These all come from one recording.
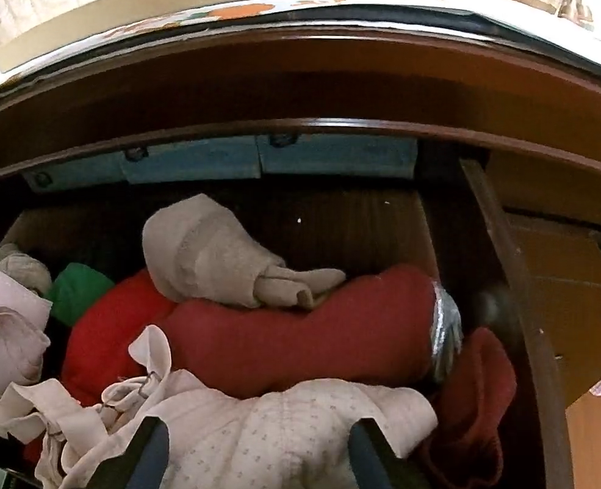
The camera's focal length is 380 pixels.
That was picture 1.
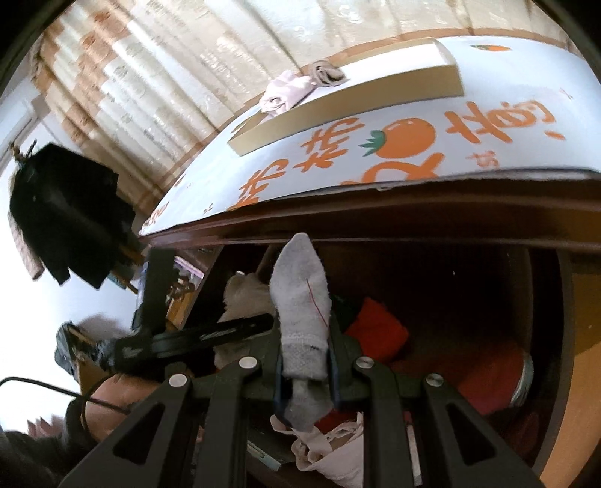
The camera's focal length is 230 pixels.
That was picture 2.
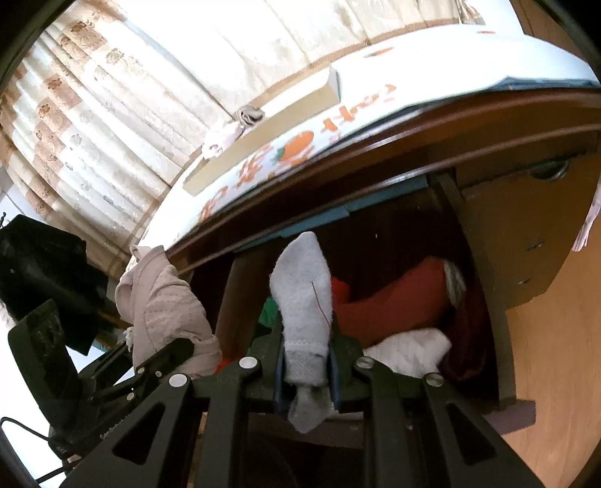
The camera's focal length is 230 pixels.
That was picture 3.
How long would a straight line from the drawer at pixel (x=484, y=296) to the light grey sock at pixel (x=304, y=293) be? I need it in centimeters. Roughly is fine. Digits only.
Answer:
12
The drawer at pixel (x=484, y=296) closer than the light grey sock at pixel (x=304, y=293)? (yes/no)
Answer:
No.
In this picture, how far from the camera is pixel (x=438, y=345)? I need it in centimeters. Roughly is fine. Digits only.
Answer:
14
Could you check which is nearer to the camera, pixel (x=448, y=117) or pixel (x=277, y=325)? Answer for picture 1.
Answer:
pixel (x=277, y=325)
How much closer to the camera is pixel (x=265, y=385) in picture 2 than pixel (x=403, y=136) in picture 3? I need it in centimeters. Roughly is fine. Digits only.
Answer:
7
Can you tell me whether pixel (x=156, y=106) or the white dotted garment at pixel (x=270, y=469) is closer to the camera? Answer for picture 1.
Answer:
white dotted garment at pixel (x=270, y=469)
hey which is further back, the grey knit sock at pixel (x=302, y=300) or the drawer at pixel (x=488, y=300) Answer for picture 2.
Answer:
drawer
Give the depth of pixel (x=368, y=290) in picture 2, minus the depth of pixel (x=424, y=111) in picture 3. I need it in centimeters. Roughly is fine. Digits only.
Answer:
13
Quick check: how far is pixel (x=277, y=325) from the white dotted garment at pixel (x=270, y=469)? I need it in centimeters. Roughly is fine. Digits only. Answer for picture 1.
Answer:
5
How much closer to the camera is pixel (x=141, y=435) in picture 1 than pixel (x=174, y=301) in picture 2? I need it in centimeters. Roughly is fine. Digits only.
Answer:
147
